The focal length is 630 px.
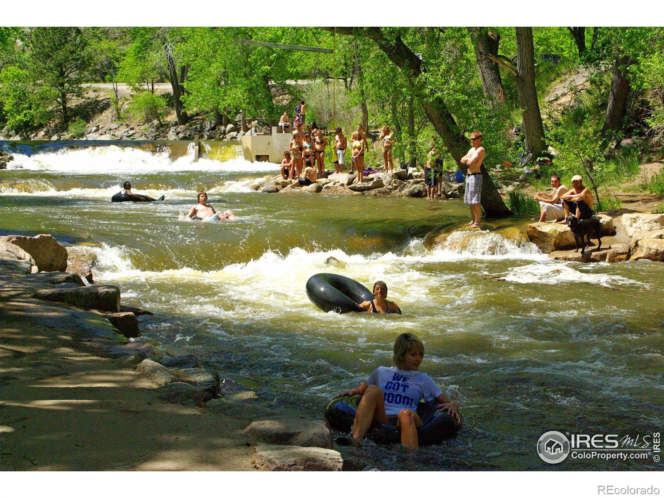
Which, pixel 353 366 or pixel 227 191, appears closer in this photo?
pixel 353 366

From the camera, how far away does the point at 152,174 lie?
979 inches

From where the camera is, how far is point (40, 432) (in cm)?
373

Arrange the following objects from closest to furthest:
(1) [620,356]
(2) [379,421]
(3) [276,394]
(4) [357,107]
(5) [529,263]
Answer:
1. (2) [379,421]
2. (3) [276,394]
3. (1) [620,356]
4. (5) [529,263]
5. (4) [357,107]

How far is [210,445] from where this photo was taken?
3773mm

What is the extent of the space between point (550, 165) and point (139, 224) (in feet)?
35.1

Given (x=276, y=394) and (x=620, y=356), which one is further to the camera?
(x=620, y=356)

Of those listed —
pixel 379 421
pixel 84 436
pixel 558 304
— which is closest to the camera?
pixel 84 436

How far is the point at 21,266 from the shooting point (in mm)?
8430

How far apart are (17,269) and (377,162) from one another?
66.9ft

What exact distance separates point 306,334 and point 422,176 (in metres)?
14.9

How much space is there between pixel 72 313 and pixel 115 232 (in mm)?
6898

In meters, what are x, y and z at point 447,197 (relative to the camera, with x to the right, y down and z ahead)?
(3.45, -1.53, 18.92)

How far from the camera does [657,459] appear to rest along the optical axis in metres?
4.21

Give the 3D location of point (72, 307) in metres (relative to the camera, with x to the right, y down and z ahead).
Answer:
(-2.80, 0.63, 6.84)

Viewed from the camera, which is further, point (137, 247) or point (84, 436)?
point (137, 247)

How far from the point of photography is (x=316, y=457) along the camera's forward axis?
362 cm

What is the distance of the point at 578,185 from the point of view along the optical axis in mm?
11766

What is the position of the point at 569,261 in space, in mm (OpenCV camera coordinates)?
(4374, 233, 11664)

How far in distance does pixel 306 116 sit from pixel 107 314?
31.4 meters

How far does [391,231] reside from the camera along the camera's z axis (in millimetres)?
13812

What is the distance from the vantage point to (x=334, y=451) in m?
3.80

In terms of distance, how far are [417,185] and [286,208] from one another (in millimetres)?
4864
